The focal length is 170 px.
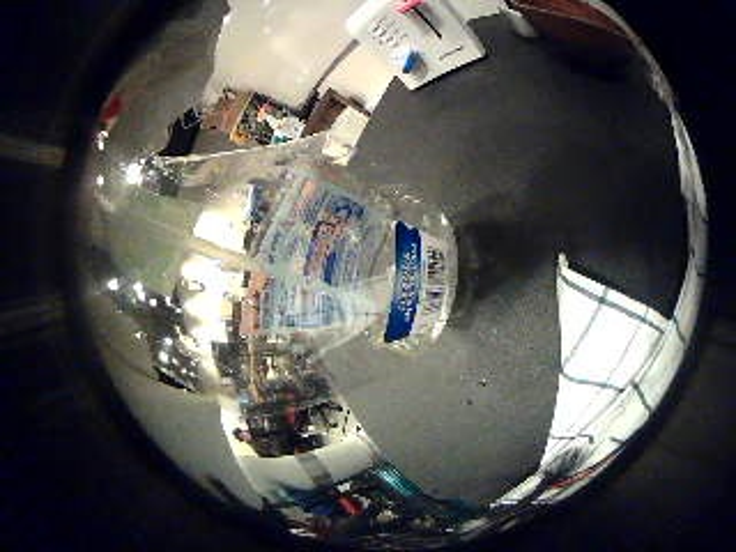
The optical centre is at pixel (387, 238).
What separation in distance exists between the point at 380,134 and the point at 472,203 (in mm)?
256

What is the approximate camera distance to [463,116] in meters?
0.188

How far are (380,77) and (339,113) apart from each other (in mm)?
348

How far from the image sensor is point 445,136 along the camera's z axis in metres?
0.203

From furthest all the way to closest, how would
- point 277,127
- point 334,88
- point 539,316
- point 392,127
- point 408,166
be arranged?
1. point 334,88
2. point 277,127
3. point 392,127
4. point 408,166
5. point 539,316

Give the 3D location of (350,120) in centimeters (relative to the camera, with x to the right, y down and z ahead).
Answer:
(-20.5, -54.6, 72.7)

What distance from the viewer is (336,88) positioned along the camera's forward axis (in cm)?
84.2

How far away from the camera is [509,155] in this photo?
0.459 feet

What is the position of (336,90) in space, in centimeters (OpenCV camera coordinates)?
(-35.9, -91.1, 86.4)

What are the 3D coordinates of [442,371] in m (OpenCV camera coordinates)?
(0.048, 0.135, 0.137)

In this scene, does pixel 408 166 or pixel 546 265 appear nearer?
pixel 546 265

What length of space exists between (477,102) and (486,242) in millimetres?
184

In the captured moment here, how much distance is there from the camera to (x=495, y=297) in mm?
126

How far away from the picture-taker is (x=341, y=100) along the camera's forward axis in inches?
32.53

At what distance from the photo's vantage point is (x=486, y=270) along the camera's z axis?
0.137m

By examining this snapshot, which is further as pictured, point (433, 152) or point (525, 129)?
point (433, 152)

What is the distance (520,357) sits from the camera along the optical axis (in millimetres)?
96

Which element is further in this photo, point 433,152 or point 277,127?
point 277,127

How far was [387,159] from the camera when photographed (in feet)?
0.924

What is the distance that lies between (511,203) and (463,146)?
92 millimetres

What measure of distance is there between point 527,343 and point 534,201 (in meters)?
0.116

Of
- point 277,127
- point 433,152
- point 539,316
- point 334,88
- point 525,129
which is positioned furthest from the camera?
point 334,88

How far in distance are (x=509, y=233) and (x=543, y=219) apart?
0.032 meters
